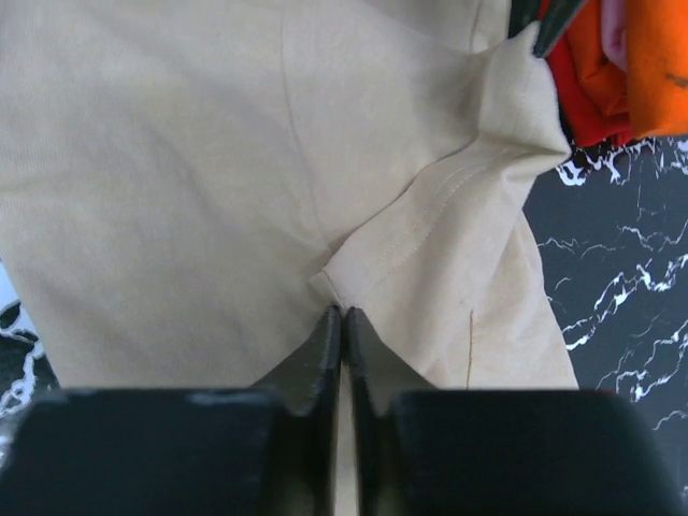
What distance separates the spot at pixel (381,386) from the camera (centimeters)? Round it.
About 8 centimeters.
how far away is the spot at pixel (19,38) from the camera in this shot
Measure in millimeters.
About 116 millimeters.
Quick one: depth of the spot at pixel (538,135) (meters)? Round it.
About 0.16 meters.
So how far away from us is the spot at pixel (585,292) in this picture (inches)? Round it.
About 10 inches.
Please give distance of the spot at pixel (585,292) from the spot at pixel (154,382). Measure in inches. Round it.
About 10 inches.
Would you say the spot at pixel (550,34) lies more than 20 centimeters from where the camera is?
Nope.
